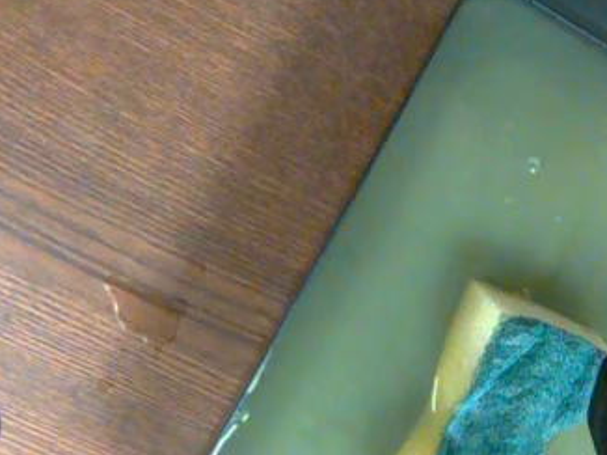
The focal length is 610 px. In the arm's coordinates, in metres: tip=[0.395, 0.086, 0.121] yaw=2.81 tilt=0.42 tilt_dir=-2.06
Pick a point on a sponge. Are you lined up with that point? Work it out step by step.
Sponge: pixel (522, 357)
Where the gripper would land: (271, 256)
Error right in the picture ≈ 0.084 m
Error up in the picture ≈ -0.030 m
Picture right, in the arm's axes = (cos(yaw), sin(yaw)) = (cos(2.81), sin(2.81)) = (-0.946, 0.326)
Picture up, in the arm's axes = (-sin(yaw), cos(yaw)) = (-0.326, -0.946)
Move = error right × picture right + error up × picture up = 0.084 × (-0.946, 0.326) + (-0.030) × (-0.326, -0.946) = (-0.070, 0.056) m
New position = tip + move = (0.395, 0.086) + (-0.070, 0.056) = (0.325, 0.142) m
Length of the move = √((-0.070)² + 0.056²) = 0.090 m
Lined up (within 0.02 m)? 0.090 ≥ 0.02, so no
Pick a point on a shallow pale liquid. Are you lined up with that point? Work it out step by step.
Shallow pale liquid: pixel (559, 185)
Where the gripper would land: (271, 256)
Error right in the picture ≈ 0.108 m
Error up in the picture ≈ 0.027 m
Picture right, in the arm's axes = (cos(yaw), sin(yaw)) = (cos(2.81), sin(2.81)) = (-0.946, 0.326)
Picture up, in the arm's axes = (-sin(yaw), cos(yaw)) = (-0.326, -0.946)
Move = error right × picture right + error up × picture up = 0.108 × (-0.946, 0.326) + 0.027 × (-0.326, -0.946) = (-0.111, 0.010) m
New position = tip + move = (0.395, 0.086) + (-0.111, 0.010) = (0.284, 0.096) m
Length of the move = √((-0.111)² + 0.010²) = 0.111 m
Lined up (within 0.02 m)? 0.111 ≥ 0.02, so no
